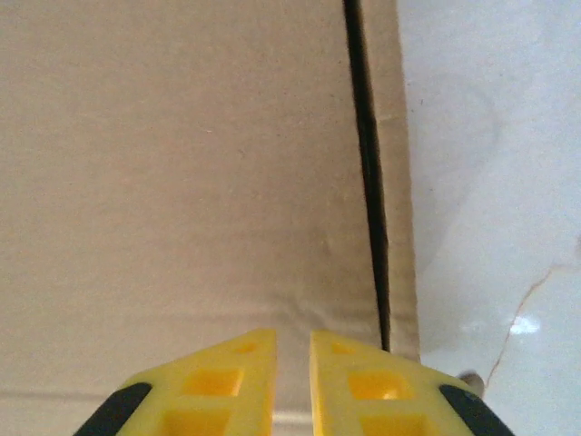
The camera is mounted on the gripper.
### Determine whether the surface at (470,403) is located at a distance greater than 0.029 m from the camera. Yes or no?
Yes.

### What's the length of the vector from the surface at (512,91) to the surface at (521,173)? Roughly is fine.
0.03 m.

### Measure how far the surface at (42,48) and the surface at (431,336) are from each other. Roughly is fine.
0.22 m.

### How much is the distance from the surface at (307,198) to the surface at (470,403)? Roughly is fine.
0.10 m.

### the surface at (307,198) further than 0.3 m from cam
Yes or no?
No.

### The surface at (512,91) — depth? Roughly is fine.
0.13 m.

